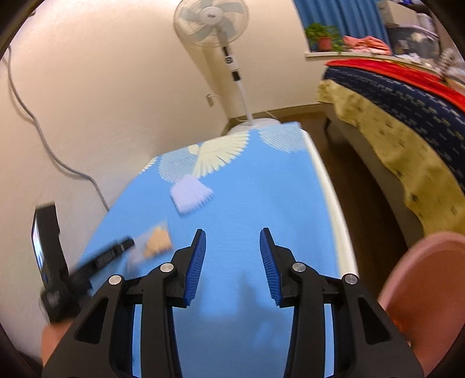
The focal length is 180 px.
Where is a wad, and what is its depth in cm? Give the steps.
Pixel: (190, 195)
Edge pixels: (174, 204), (202, 183)
Size in the image = √((202 − 174)² + (204 − 183)²) = 35 px
Real size ≈ 6.2 cm
Distance from the camera = focal length × real size / size in the image = 180 × 6.2 / 35 = 31.9 cm
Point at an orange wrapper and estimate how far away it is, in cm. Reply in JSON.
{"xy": [157, 243], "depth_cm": 24.2}
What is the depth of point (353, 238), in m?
0.503
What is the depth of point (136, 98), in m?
0.476
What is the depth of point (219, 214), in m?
0.261
